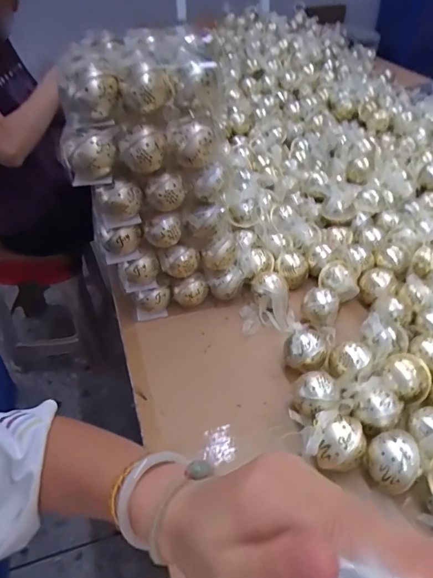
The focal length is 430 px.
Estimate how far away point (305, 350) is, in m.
0.532
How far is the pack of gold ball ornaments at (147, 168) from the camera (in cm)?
57.7
